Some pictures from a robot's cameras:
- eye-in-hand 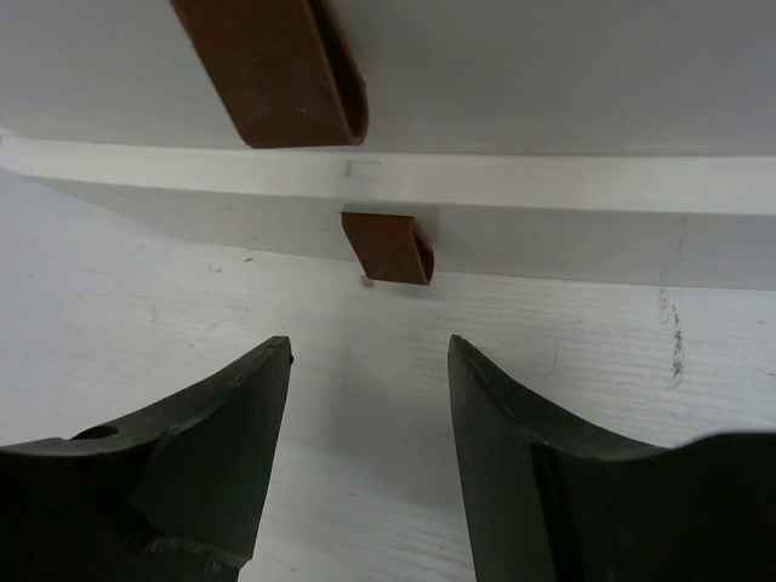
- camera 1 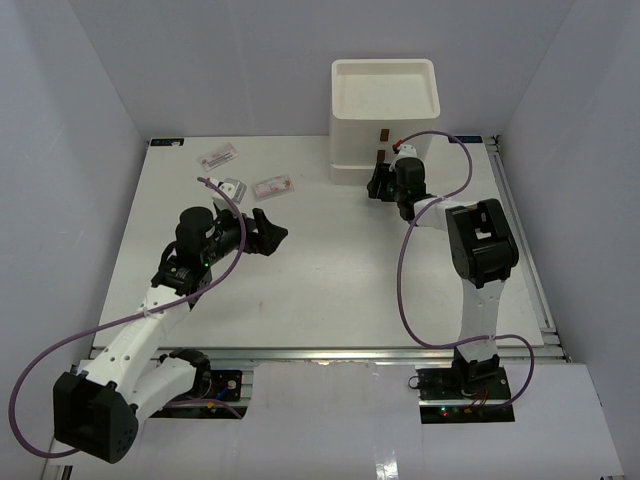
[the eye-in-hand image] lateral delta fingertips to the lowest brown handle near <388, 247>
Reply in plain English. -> The left/right displacement of the lowest brown handle near <388, 247> relative to the tool tip is 6 mm right.
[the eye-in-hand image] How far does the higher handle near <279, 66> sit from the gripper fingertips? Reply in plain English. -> Distance from the claw tips to the higher handle near <279, 66> is estimated at 96 mm.
